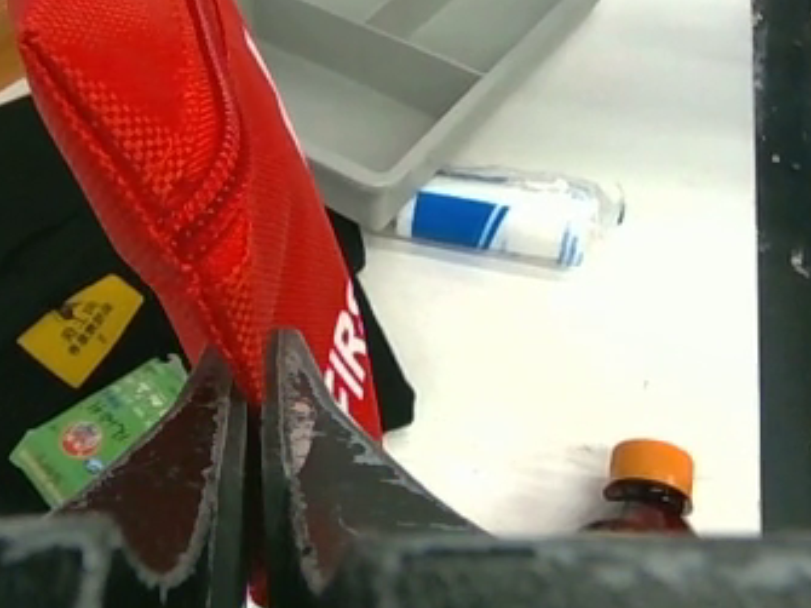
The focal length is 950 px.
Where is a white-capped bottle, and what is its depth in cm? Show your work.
Position in the image: (538, 216)
Edge pixels: (500, 254), (515, 170)
Apparent span = sqrt((515 - 500)**2 + (254 - 170)**2) = 85 px
Real span ~ 3.8 cm
Distance from the camera = focal length * real span / apparent span = 950 * 3.8 / 85 = 42.5 cm
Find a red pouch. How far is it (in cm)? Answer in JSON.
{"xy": [156, 100], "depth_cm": 11.8}
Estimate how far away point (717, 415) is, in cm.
37.5
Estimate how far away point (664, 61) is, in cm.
49.1
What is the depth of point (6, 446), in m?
0.361
